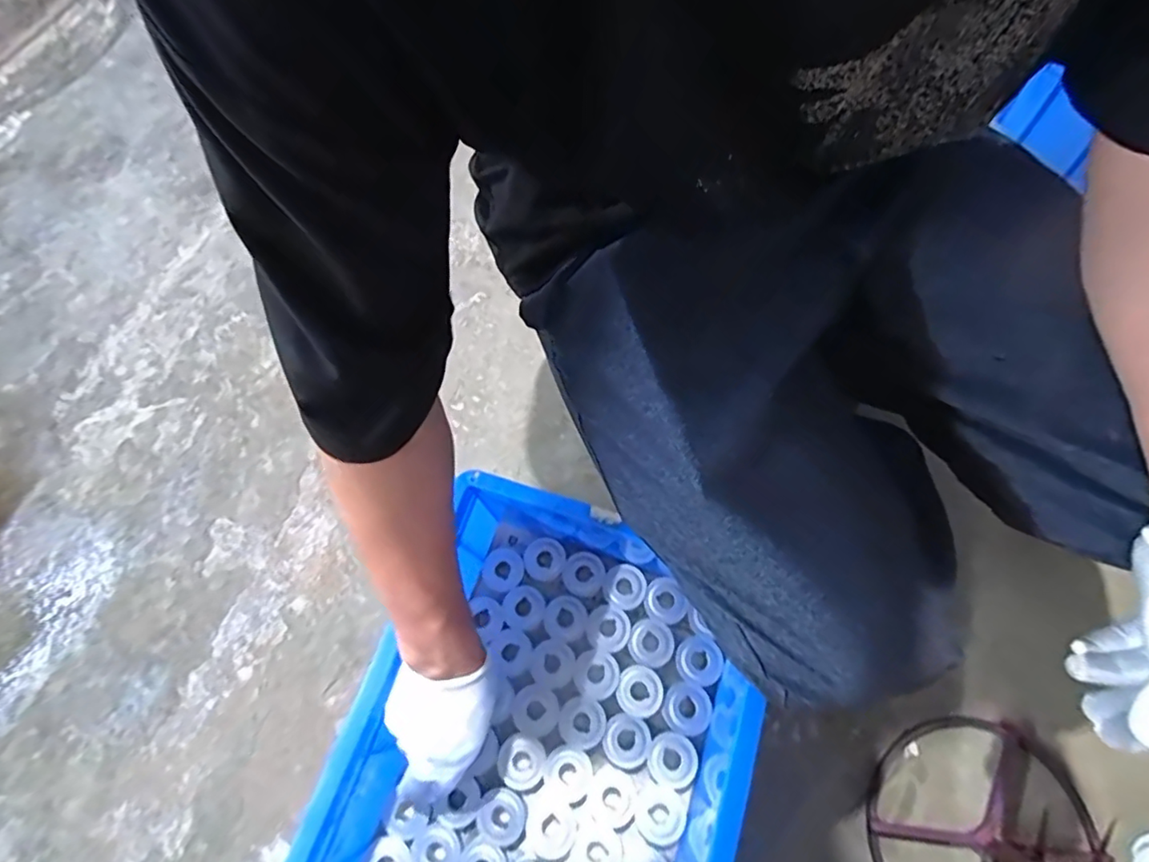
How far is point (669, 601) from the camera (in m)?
0.58
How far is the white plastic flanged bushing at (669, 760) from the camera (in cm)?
52.6
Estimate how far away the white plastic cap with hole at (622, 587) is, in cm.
58.6
